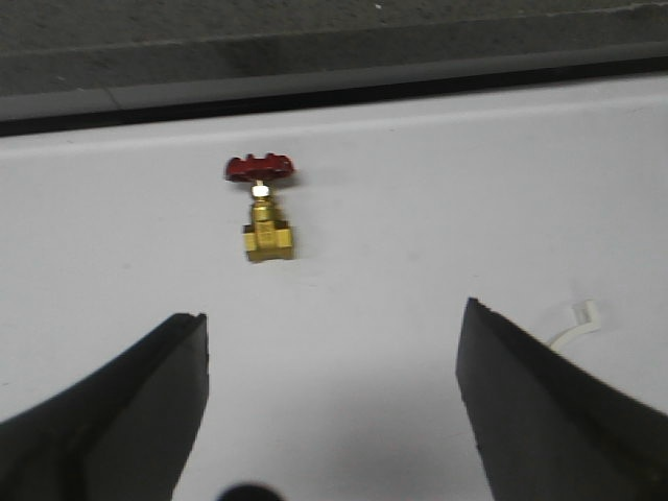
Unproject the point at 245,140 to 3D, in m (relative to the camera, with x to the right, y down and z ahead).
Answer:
(-0.072, -0.070, 0.413)

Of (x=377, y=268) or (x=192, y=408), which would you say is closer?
(x=192, y=408)

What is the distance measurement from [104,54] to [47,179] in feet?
0.421

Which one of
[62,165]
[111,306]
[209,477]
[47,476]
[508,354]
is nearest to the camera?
[47,476]

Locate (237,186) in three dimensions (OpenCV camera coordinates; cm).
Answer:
(-7.6, -3.2, 40.1)

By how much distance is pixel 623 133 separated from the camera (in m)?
0.420

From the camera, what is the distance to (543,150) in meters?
0.415

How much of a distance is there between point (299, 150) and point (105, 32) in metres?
0.156

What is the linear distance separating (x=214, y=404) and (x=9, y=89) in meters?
0.255

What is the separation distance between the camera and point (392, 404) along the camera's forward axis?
1.140 ft

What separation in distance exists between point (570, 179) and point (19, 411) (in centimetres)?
43.2

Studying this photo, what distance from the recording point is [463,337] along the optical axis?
120 mm

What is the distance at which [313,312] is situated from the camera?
36.8cm

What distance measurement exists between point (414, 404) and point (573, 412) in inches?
11.38

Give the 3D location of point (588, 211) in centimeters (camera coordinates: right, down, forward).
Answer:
(19.5, -1.2, 39.7)

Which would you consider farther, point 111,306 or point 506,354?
point 111,306

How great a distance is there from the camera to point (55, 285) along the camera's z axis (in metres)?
0.373

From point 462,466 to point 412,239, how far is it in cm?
15.7

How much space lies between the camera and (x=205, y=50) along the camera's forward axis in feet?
1.098

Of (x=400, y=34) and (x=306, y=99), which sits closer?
(x=400, y=34)

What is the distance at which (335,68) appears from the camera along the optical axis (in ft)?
1.228

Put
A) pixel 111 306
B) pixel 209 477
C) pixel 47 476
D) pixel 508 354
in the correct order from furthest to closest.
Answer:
pixel 111 306 > pixel 209 477 > pixel 508 354 > pixel 47 476

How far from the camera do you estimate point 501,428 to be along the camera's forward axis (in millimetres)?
97
